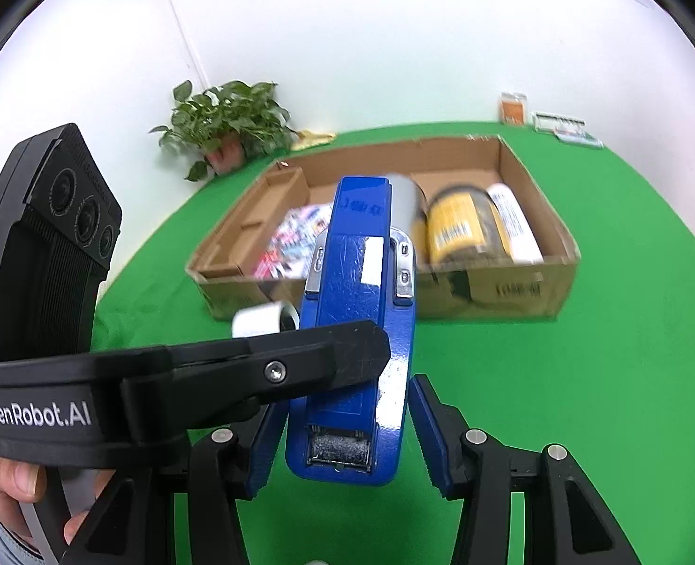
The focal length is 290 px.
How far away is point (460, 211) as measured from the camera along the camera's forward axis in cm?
27.7

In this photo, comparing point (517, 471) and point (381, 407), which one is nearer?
point (517, 471)

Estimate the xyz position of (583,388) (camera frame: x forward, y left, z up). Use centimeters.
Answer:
(19.7, -23.2, -9.9)

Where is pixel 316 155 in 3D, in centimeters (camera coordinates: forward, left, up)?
(53.6, 6.2, 25.4)

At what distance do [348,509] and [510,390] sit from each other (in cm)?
18.3

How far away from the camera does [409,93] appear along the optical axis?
0.770 m

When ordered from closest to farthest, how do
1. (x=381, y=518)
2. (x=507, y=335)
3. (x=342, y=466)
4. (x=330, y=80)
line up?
(x=342, y=466)
(x=381, y=518)
(x=507, y=335)
(x=330, y=80)

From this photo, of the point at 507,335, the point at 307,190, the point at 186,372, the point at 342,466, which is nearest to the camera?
the point at 186,372

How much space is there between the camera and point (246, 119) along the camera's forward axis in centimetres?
82.8

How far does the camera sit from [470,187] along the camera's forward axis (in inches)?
11.86

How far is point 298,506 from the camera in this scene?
20.0 cm

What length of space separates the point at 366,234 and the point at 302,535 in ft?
0.827

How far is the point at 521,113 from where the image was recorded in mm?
643

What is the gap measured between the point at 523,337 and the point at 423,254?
14.0cm

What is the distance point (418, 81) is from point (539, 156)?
0.457 metres

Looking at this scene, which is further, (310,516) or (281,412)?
(310,516)

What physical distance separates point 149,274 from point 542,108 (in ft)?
4.168

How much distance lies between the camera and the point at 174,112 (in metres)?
0.796

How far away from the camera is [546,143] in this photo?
1.868ft

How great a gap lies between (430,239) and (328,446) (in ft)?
0.817

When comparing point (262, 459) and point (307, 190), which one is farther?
point (307, 190)

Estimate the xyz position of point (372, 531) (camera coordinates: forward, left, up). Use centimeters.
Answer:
(17.1, -2.0, -20.4)

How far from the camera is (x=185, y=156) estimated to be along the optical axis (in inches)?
36.02
